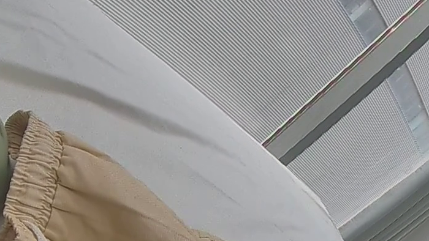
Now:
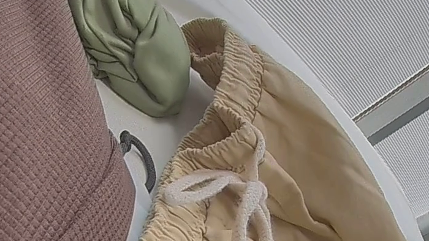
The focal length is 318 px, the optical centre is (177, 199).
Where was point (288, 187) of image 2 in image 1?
out of view
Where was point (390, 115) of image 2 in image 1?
[306, 128]
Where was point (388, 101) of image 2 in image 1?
[300, 117]
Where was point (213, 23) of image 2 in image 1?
[28, 115]
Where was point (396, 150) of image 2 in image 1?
[317, 159]
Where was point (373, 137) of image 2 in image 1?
[289, 155]
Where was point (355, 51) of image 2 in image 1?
[261, 75]
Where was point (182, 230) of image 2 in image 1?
out of view
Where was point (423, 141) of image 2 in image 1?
[341, 150]
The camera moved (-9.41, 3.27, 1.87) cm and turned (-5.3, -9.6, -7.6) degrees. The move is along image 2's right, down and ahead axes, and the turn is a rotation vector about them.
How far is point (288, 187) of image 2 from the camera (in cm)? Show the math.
In image 1: out of view, so can't triangulate
Depth by eye ≈ 19.0 cm
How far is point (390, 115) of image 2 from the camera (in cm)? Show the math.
In image 1: (306, 128)
Lens distortion: too large to triangulate
Depth by eye ≈ 123.4 cm
